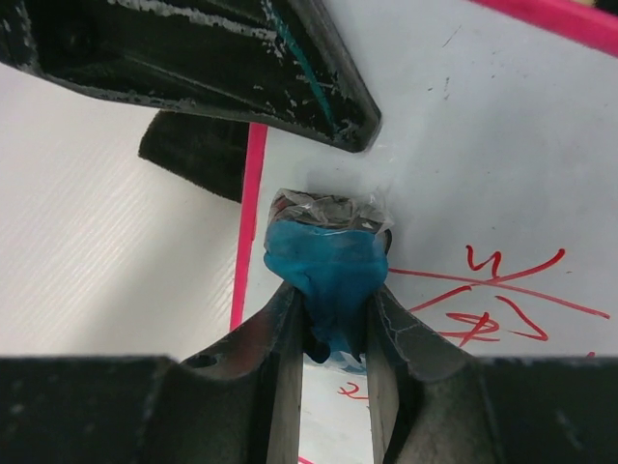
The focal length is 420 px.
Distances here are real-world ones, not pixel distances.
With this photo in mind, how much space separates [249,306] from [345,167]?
85 mm

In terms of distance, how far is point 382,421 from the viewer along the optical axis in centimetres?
8.6

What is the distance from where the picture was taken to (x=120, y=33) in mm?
98

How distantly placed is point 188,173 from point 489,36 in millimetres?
272

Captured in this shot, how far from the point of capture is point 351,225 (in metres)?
0.114

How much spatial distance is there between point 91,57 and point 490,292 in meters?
0.128

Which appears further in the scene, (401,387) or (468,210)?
(468,210)

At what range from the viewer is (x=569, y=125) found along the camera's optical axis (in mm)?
92

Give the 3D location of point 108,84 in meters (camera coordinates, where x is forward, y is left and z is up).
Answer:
(0.102, 0.047, 0.035)

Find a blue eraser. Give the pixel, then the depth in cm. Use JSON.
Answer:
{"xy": [326, 261], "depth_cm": 11.4}

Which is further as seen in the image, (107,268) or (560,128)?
(107,268)

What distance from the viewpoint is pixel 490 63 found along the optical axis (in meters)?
0.092

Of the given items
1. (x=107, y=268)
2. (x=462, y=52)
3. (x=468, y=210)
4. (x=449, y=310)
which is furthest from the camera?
(x=107, y=268)

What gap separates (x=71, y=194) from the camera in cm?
34.3

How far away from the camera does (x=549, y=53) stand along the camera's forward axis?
0.086 meters

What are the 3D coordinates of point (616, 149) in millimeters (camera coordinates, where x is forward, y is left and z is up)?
(91, -71, 19)

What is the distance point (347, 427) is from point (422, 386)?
0.692 feet

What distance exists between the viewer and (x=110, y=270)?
33.4cm
